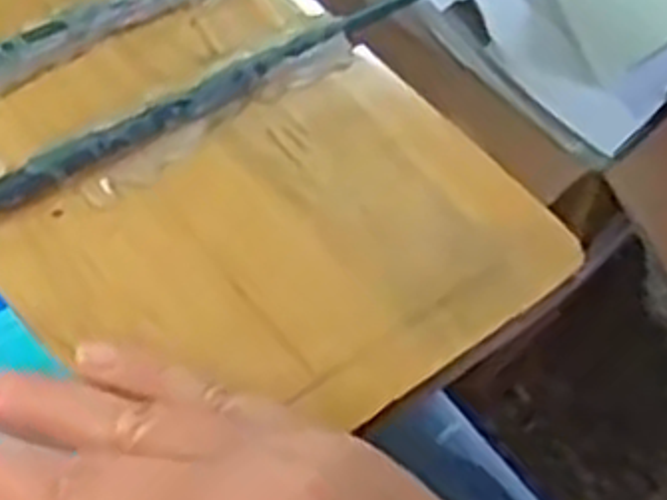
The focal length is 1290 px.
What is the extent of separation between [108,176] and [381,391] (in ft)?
0.34

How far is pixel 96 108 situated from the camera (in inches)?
15.93

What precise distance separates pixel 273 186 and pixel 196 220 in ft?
0.10

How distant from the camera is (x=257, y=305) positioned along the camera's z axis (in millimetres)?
373

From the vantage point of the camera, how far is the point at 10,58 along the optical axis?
0.40m

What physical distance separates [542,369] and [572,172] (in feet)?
1.01

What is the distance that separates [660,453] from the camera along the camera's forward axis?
1.25m

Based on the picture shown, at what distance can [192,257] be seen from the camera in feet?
1.24

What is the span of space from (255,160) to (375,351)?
7.3cm

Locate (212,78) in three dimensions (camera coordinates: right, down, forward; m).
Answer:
(-0.039, -0.055, 0.414)

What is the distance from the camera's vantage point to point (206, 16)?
17.40 inches

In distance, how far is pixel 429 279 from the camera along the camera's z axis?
0.40 meters

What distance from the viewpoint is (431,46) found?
3.373 ft

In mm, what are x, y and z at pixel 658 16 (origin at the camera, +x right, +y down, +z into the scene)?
(215, -158, 906)

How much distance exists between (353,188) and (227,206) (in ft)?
0.14

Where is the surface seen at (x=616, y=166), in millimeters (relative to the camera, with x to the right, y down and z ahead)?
(206, -63, 1000)

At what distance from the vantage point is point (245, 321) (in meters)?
0.37
